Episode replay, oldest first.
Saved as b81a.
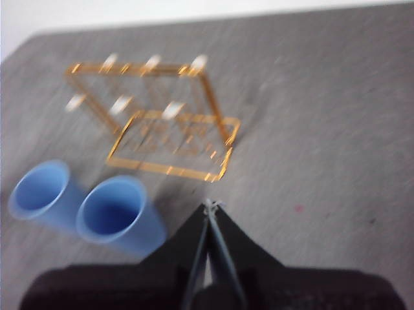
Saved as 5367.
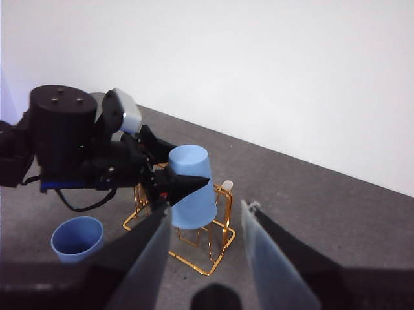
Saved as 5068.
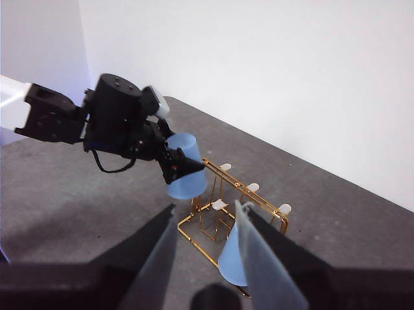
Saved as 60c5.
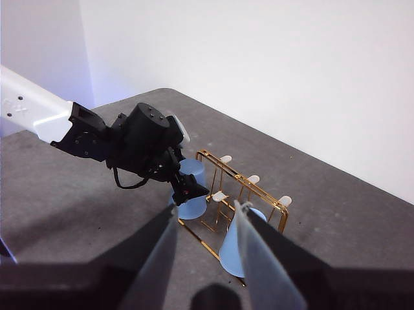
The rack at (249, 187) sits 0.54 m from the camera.
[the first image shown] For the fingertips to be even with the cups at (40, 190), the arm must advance 0.27 m.
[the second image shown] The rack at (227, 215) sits 0.43 m from the gripper's fingertips.
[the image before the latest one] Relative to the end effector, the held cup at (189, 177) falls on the left.
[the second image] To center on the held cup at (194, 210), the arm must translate left.
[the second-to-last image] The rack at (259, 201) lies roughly 0.43 m from the fingertips.
